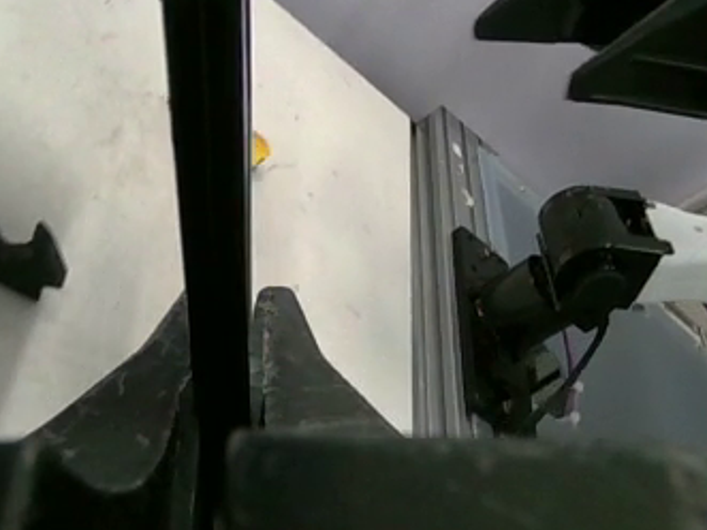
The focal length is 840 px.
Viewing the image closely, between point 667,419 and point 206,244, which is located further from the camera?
point 667,419

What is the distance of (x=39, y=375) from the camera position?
0.360m

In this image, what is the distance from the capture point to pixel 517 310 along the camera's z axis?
2.161ft

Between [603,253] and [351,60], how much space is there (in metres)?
0.367

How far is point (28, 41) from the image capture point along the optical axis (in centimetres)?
47.2

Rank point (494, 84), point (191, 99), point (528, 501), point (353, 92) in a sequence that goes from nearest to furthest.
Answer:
point (528, 501)
point (191, 99)
point (353, 92)
point (494, 84)

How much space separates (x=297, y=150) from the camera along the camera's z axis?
2.086ft

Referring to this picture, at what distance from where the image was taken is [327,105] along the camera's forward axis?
2.343ft

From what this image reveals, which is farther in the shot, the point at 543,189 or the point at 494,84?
the point at 543,189

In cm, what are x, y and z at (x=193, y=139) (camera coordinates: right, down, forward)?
(-1.3, -1.0, 6.6)

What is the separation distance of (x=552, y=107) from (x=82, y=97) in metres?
0.564

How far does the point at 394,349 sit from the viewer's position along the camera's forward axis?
1.912 ft

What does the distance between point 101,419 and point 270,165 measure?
51.7cm

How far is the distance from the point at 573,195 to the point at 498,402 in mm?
162

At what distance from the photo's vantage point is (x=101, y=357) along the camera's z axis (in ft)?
1.282

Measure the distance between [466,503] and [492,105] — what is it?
2.927ft

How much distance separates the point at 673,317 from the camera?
111.0 centimetres

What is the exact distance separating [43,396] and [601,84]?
0.291 m

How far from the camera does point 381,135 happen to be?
2.500 feet

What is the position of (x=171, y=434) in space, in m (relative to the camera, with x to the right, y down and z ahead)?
(-0.018, 0.017, 0.083)

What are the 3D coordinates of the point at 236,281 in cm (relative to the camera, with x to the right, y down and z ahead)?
(-1.1, 0.1, 7.7)

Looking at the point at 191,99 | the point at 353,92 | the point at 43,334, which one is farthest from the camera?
the point at 353,92

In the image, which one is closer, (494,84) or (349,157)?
(349,157)
